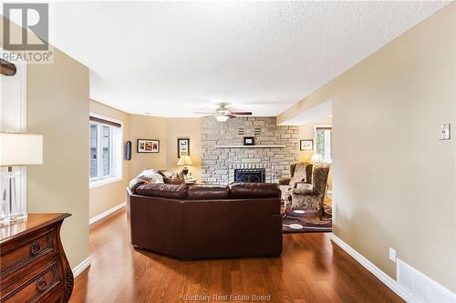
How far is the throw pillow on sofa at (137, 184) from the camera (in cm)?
330.8
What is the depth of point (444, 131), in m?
1.74
